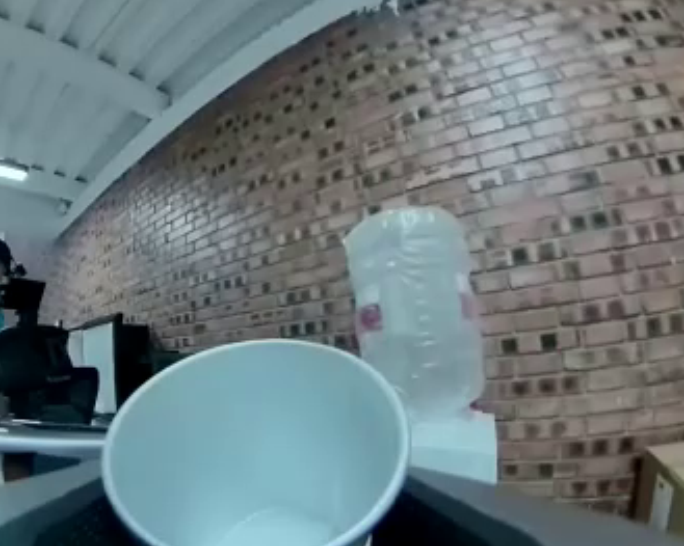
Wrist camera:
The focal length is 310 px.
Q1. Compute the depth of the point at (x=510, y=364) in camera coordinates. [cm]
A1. 83.0

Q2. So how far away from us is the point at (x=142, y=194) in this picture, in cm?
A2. 176.0

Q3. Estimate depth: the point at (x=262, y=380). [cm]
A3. 8.9

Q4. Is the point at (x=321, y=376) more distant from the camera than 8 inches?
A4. no

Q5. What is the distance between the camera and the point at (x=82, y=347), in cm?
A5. 111.2

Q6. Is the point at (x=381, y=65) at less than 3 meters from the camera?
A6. yes

